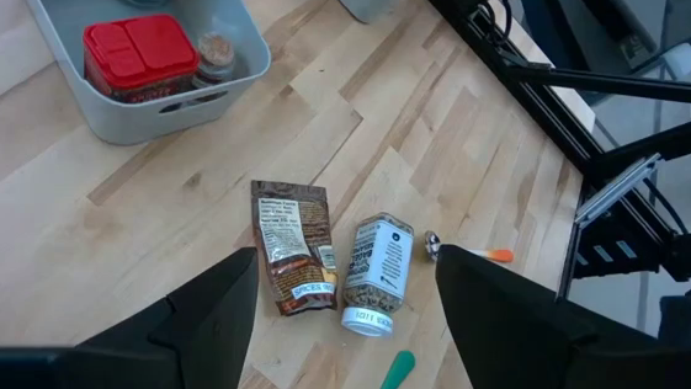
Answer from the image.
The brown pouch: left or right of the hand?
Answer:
left
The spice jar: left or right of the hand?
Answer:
right
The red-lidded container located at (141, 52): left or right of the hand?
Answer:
left
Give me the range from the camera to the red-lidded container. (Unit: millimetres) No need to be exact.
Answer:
261
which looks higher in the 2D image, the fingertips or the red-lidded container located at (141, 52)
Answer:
the red-lidded container located at (141, 52)
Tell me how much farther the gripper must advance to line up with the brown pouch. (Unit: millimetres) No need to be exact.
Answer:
201
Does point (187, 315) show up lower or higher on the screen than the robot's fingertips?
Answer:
lower
